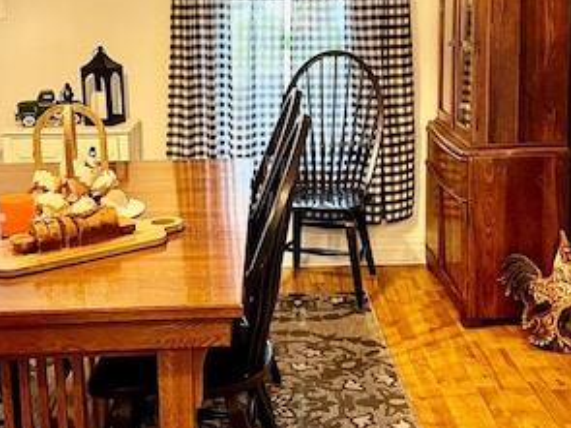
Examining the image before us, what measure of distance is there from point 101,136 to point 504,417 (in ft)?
5.03

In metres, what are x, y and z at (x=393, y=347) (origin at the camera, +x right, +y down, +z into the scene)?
(0.41, 0.50, 3.21)

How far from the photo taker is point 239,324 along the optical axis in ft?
7.46

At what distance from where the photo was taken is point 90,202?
2.04 meters

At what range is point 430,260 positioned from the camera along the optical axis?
155 inches

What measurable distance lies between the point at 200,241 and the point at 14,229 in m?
0.46

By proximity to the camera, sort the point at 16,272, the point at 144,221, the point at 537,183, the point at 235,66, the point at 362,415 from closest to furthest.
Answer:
1. the point at 16,272
2. the point at 144,221
3. the point at 362,415
4. the point at 537,183
5. the point at 235,66

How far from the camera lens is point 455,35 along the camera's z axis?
342 centimetres

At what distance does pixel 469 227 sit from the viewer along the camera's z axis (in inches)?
128

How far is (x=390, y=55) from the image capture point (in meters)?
3.78

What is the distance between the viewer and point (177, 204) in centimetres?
243

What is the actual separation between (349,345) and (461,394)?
518 mm

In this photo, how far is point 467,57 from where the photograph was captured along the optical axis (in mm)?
3290

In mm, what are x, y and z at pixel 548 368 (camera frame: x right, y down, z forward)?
(925, 540, 3012)

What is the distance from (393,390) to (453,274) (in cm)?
78

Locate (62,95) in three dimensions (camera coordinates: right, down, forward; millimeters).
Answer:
(-975, -519, 3684)

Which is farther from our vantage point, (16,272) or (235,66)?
(235,66)

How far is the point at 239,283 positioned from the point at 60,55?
2.44m

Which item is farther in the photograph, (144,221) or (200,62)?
(200,62)

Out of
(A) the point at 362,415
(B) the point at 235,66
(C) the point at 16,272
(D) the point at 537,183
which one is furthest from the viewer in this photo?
(B) the point at 235,66

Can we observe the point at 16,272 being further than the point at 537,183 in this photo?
No

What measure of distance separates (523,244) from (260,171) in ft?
3.50

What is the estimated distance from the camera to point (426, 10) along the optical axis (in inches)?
152
